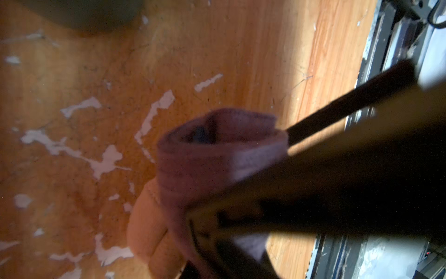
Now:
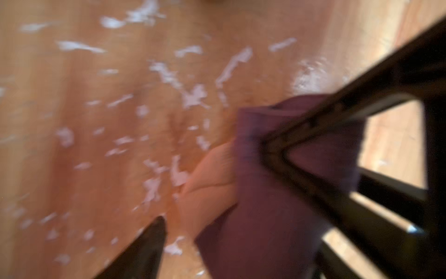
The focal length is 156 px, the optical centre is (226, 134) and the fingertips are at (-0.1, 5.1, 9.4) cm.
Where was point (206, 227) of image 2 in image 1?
out of view
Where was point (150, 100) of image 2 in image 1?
[31, 185]
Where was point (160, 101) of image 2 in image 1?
[50, 181]
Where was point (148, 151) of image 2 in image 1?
[52, 245]
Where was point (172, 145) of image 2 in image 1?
[88, 225]
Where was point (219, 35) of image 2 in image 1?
[127, 81]
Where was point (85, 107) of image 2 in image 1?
out of view
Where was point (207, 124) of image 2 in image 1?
[132, 188]
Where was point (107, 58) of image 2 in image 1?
out of view
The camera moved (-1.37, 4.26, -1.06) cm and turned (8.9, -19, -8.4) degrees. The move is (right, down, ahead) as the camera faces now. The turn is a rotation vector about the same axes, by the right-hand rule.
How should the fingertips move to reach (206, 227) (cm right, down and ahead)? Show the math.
Same point in image 1: out of view, so can't triangulate
Depth ~ 9.7 cm
Right of the camera ~ -1.3 cm
Down from the camera ~ 5.4 cm
Offset = (right, down, depth) - fingertips = (-1.3, 5.4, 9.7) - (-0.1, 5.1, 9.4) = (-1.2, 0.3, 0.3) cm
Is that point where the fingertips would close? yes
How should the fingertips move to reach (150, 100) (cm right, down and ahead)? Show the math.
Same point in image 1: (31, 185)
Lens distortion: small
Without the rotation = (31, 185) rotated by (-8.9, 19, 8.4) degrees = (117, 175)
Parallax in y = 175 - 100 = 75 px
Pixels from centre = 175 - 134 = 41 px
Depth = (focal length * move down - pixels from centre * move ahead) / parallax = (156 * 4.26 - 41 * (-1.06)) / 75 = (664.56 - (-43.46)) / 75 = 708.02 / 75 = 9.4 cm
Right of the camera ~ -4.6 cm
Down from the camera ~ -1.9 cm
Offset = (right, down, depth) - fingertips = (-4.6, -1.9, 9.4) - (-0.1, 5.1, 9.4) = (-4.5, -7.0, 0.0) cm
Is that point where the fingertips would close? no
